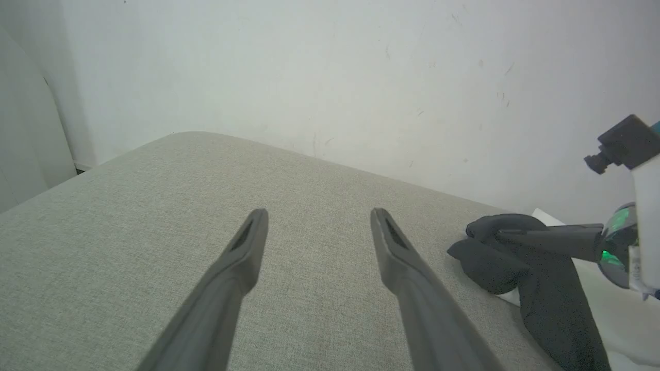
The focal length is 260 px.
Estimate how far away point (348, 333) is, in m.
0.216
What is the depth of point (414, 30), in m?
0.502
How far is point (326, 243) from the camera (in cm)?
29.5
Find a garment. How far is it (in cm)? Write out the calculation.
Location: (505, 266)
Edge pixels: (521, 315), (572, 263)
Apparent span = √((572 - 521)² + (315 - 263)²) = 73 px
True span ≈ 6.9 cm
Distance from the camera = focal length × true span / apparent span = 260 × 6.9 / 73 = 24.6 cm
